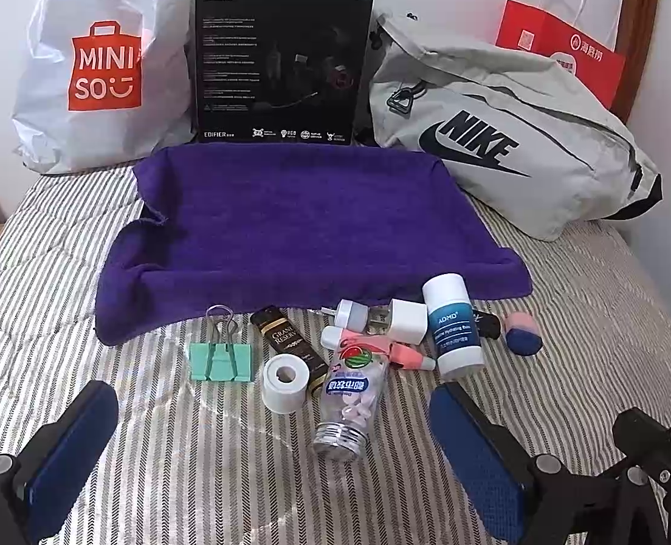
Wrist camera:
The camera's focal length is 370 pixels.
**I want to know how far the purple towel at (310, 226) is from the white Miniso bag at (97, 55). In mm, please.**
296 mm

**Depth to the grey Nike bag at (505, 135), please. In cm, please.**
39.0 cm

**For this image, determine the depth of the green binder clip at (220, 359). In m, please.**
0.238 m

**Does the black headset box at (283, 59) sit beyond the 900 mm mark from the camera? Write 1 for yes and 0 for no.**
0

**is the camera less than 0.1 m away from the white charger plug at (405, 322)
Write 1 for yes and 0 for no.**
0

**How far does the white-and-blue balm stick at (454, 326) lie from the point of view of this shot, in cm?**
26.2 cm

